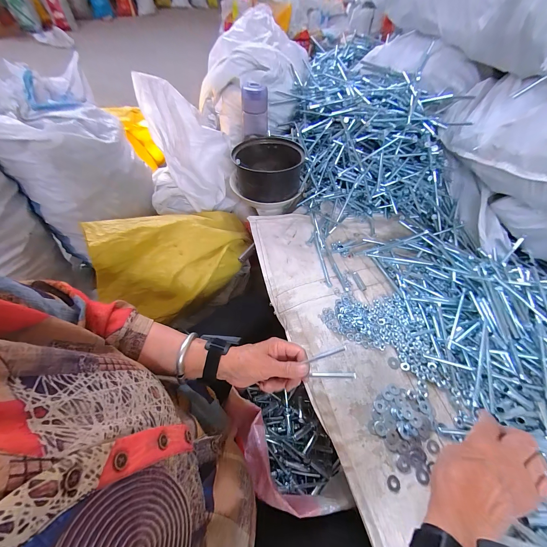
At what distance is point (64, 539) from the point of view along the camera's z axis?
0.150 metres

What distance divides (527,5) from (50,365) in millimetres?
770

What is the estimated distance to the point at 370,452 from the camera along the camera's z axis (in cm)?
34.7

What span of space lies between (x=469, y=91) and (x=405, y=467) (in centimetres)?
69.0

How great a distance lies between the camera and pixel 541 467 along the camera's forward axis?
265mm

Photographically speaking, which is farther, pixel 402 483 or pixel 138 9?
pixel 138 9

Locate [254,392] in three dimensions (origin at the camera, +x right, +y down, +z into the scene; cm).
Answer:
(-4.1, 26.4, 53.9)

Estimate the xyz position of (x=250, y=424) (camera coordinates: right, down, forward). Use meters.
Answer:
(-0.044, 0.290, 0.465)

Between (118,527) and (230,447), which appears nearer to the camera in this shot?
(118,527)

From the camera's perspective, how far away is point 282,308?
0.475 m

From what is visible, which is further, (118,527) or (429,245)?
(429,245)

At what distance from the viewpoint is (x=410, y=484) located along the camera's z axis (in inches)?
12.89

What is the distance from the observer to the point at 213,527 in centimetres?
27.5

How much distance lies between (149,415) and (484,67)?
0.826 m

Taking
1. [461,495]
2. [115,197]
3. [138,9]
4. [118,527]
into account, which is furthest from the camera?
[138,9]

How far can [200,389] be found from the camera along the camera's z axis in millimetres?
415

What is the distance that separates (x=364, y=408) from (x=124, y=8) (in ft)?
9.117

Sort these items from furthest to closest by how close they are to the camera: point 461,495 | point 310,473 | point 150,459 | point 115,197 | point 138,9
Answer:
1. point 138,9
2. point 115,197
3. point 310,473
4. point 461,495
5. point 150,459

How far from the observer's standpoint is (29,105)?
45.4 centimetres

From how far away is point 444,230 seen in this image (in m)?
0.567

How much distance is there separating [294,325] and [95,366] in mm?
307

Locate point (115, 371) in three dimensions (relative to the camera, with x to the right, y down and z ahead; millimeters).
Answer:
(-170, 105, 262)

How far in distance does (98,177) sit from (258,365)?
1.567ft
